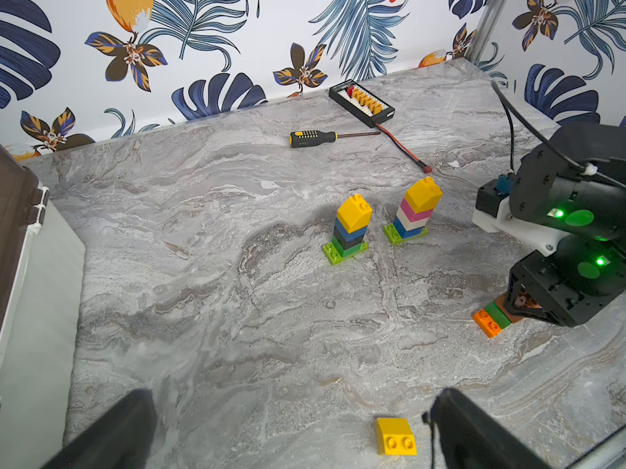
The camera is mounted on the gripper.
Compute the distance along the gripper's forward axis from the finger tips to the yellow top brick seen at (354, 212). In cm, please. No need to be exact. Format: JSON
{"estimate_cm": 30}

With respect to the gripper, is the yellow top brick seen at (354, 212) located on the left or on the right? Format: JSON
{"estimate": "right"}

